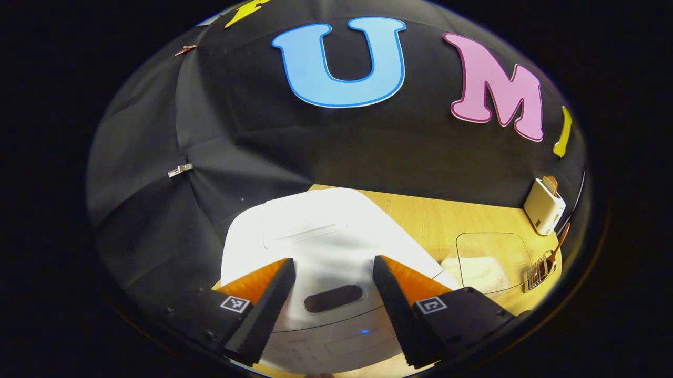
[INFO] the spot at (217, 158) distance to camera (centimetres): 52.7
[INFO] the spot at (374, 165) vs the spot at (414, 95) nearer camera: spot at (414, 95)
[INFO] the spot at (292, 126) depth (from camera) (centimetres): 44.4
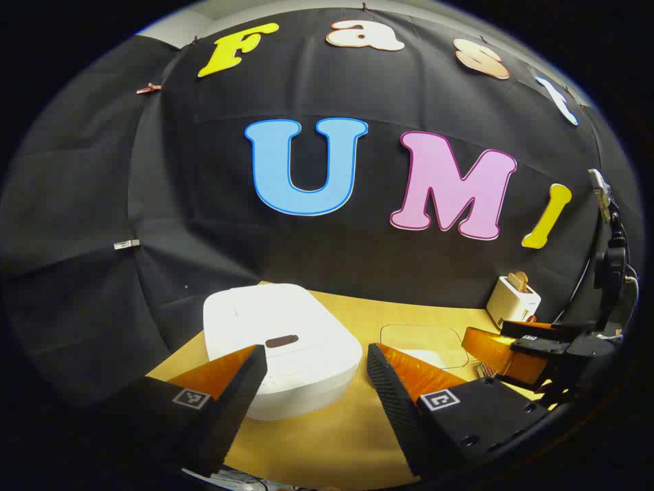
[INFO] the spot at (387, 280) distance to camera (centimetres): 70.1
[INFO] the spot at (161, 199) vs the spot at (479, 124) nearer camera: spot at (479, 124)
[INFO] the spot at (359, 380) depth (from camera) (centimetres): 40.5
